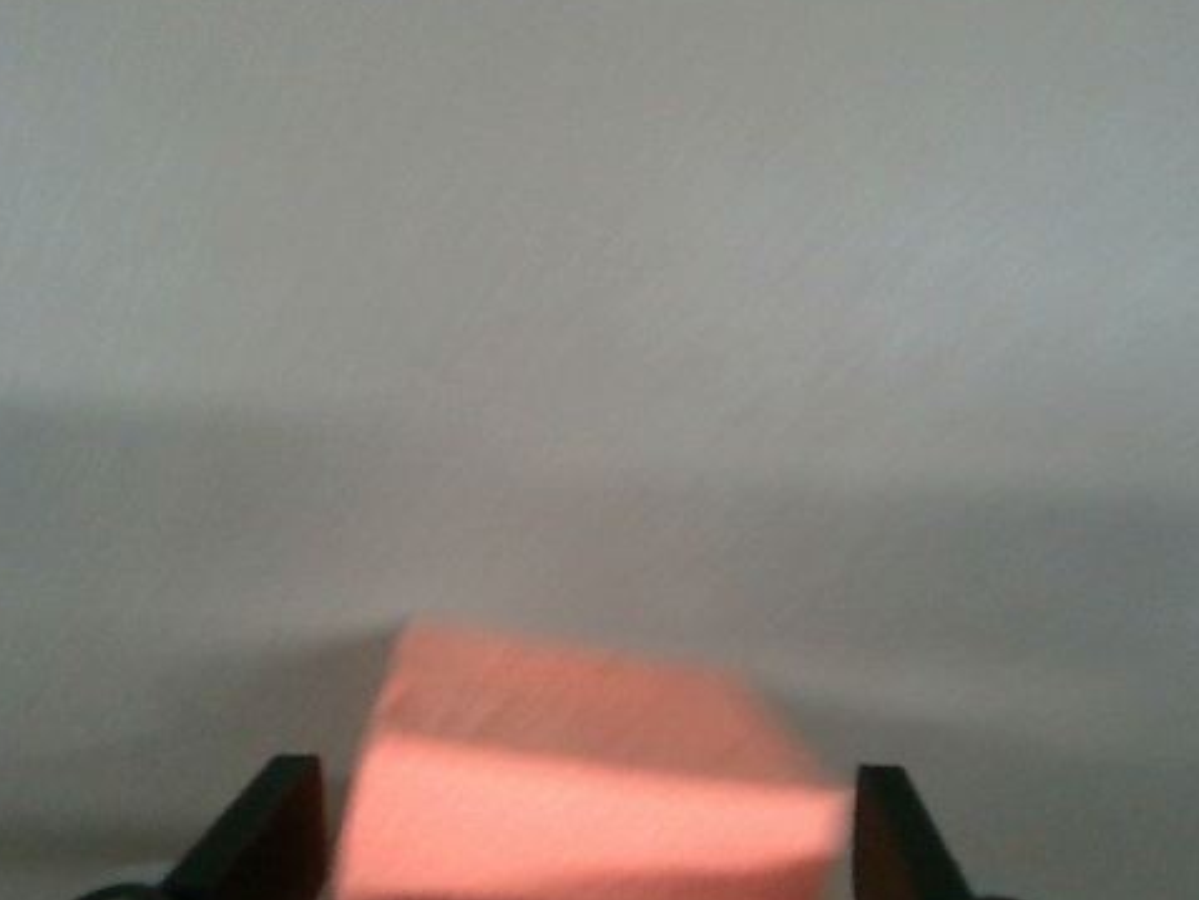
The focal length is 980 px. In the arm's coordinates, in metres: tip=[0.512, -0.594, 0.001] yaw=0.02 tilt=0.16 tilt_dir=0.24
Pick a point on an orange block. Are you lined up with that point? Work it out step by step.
Orange block: at (569, 848)
Spot straight below the gripper: (590, 826)
Offset right in the picture ~ -0.007 m
Offset up in the picture ~ 0.014 m (measured parallel to the ground, though from here the point appears below the landing spot)
Picture right, in the arm's axes = (cos(yaw), sin(yaw)) = (cos(0.02), sin(0.02)) = (1.000, 0.020)
Picture up, in the arm's axes = (-sin(yaw), cos(yaw)) = (-0.020, 1.000)
Move = offset right * picture right + offset up * picture up = -0.007 * (1.000, 0.020) + 0.014 * (-0.020, 1.000) = (-0.007, 0.014) m
New position = tip + move = (0.512, -0.594) + (-0.007, 0.014) = (0.505, -0.580) m
Length of the move = sqrt((-0.007)**2 + 0.014**2) = 0.016 m
Lined up (within 0.02 m)? 0.016 < 0.02, so yes
